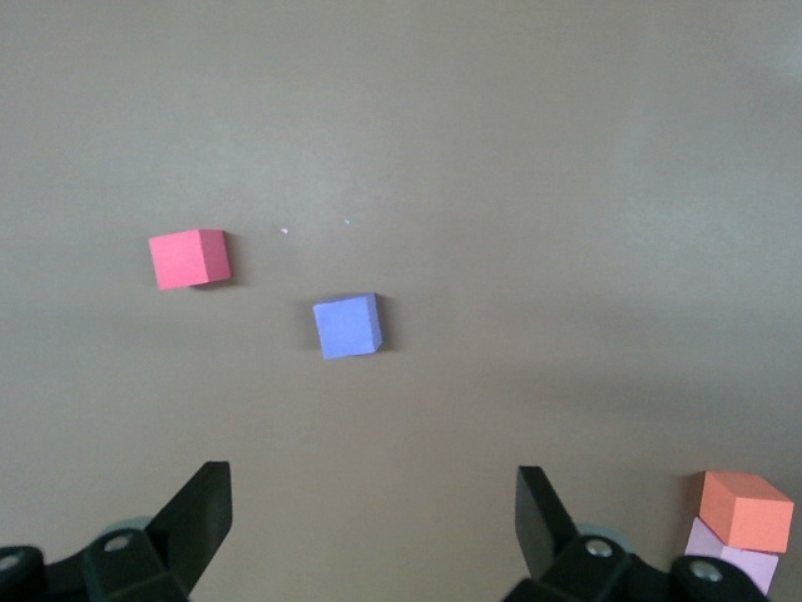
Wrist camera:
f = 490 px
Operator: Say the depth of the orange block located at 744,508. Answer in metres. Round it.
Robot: Depth: 0.52 metres.
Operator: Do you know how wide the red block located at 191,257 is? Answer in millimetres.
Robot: Just about 80 millimetres.
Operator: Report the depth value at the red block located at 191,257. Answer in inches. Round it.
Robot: I'd say 21 inches.
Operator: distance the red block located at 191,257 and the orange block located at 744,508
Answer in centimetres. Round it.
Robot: approx 66 centimetres
